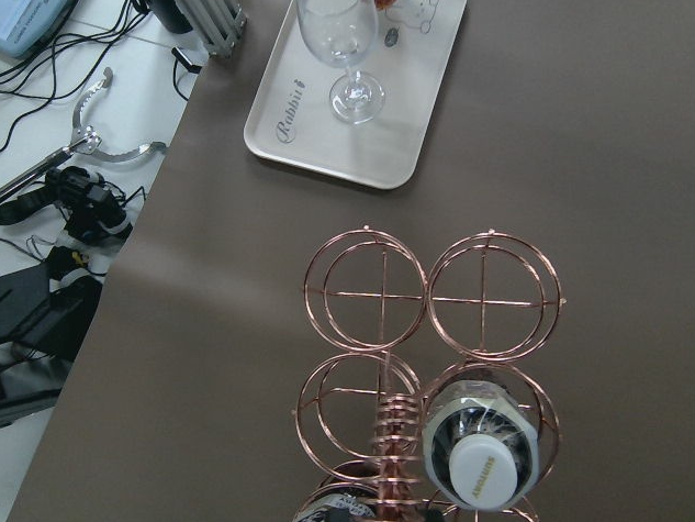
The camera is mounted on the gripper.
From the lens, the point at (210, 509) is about fifty-seven centimetres away.
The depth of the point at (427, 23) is sixty-five centimetres.
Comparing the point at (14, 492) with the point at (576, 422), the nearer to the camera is the point at (576, 422).
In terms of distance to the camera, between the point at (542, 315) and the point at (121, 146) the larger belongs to the point at (121, 146).
